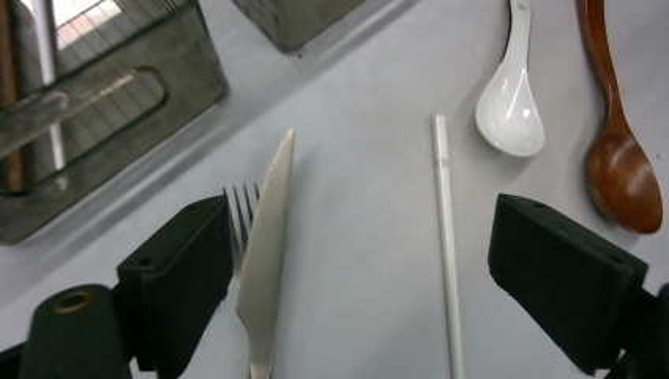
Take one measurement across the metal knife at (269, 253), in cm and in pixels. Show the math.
Real size ~ 1.8 cm
Endpoints: (247, 251), (283, 255)
Size in the image = sqrt((283 - 247)**2 + (255 - 251)**2) = 36 px
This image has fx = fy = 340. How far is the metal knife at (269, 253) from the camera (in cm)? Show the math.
Distance = focal length * real size / size in the image = 340 * 1.8 / 36 = 17.0 cm
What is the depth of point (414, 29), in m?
0.235
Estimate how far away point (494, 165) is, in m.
0.214
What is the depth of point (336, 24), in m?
0.231
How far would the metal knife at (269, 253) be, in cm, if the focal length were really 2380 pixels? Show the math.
Distance = focal length * real size / size in the image = 2380 * 1.8 / 36 = 119.0 cm
